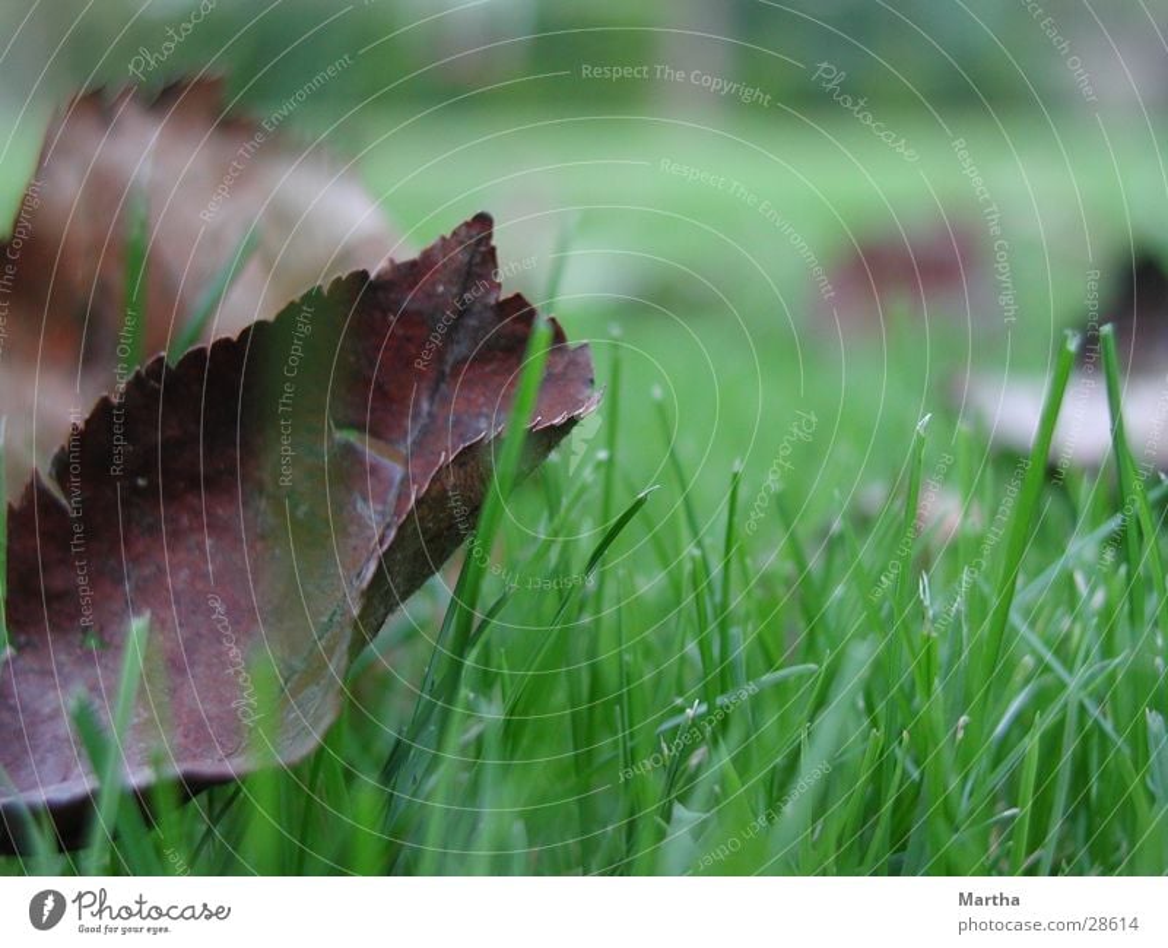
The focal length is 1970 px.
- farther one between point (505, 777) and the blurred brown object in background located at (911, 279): The blurred brown object in background located at (911, 279).
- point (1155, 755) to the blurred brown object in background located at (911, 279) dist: 39 centimeters.
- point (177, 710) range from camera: 34 centimeters.
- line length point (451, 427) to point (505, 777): 6 centimeters.
